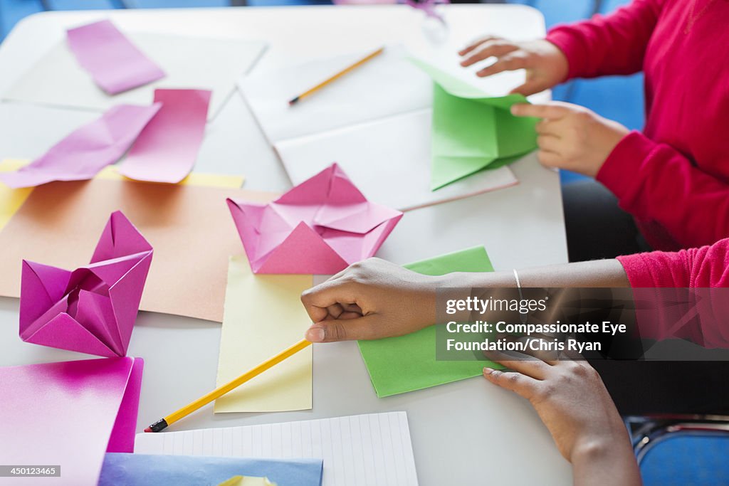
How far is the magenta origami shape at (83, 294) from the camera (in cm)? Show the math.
Edge pixels: (113, 212), (112, 357)
Physical size ≈ 14.5 cm
Apparent size = √((113 − 112)² + (357 − 212)²) = 145 px
Focal length ≈ 650 px
Depth = focal length × physical size / apparent size = 650 × 14.5 / 145 = 65.0 cm
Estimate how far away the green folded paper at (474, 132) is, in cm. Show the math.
Edge pixels: (434, 65), (434, 191)
Physical size ≈ 16.8 cm
Apparent size = 191 − 65 = 126 px
Depth = focal length × physical size / apparent size = 650 × 16.8 / 126 = 86.7 cm
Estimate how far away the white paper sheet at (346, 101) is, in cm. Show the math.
Edge pixels: (252, 114), (426, 74)
Physical size ≈ 26.1 cm
Apparent size = √((426 − 252)² + (114 − 74)²) = 179 px
Depth = focal length × physical size / apparent size = 650 × 26.1 / 179 = 94.8 cm
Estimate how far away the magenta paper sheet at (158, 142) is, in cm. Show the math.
Edge pixels: (193, 89), (148, 181)
Physical size ≈ 14.0 cm
Apparent size = √((193 − 148)² + (181 − 89)²) = 102 px
Depth = focal length × physical size / apparent size = 650 × 14.0 / 102 = 89.2 cm
